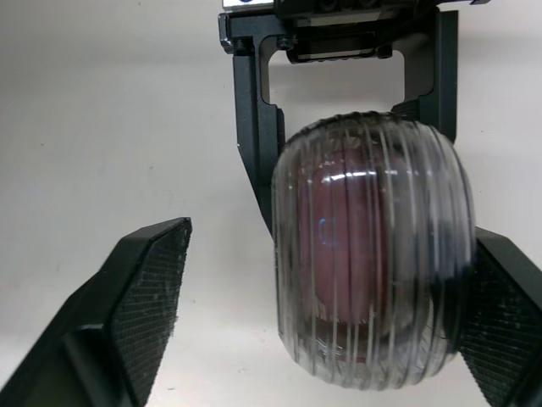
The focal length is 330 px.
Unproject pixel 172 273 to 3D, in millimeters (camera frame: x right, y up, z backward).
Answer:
(-26, -18, -86)

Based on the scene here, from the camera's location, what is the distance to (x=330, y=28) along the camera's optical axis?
4.34 inches

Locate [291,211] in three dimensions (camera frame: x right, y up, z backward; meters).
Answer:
(0.005, -0.002, -0.081)

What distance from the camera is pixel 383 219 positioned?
2.75 inches

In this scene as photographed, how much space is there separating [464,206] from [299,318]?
46 mm

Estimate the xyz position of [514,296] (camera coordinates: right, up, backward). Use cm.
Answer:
(4.6, -1.7, -6.2)

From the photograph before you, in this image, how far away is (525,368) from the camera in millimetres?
61

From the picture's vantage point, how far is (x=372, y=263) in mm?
71

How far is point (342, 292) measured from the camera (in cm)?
7.3

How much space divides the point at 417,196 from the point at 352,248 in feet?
0.059

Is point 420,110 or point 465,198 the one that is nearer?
point 465,198

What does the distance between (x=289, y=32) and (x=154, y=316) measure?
0.092 meters

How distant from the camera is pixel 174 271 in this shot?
0.289 ft

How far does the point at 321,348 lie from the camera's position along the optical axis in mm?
79

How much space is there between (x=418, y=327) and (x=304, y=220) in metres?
0.035

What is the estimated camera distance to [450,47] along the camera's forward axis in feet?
0.331

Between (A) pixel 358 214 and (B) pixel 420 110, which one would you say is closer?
(A) pixel 358 214

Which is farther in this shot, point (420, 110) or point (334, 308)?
point (420, 110)

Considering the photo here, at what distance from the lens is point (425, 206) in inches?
2.80

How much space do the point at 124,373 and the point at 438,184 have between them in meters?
0.075

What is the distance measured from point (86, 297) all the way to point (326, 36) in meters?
0.112
